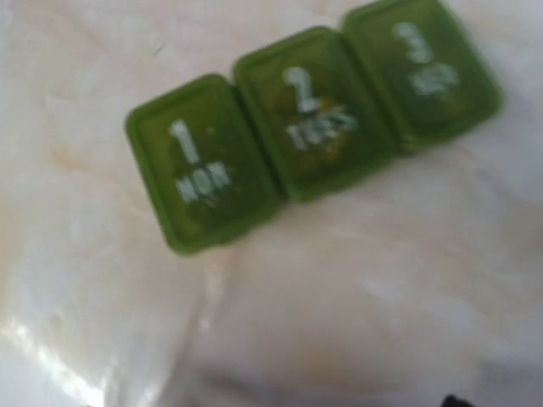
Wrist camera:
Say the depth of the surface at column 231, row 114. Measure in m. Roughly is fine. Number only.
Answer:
0.10
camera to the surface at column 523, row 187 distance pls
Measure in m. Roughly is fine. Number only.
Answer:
0.11
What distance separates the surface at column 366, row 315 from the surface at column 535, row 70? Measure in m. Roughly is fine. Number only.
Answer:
0.09
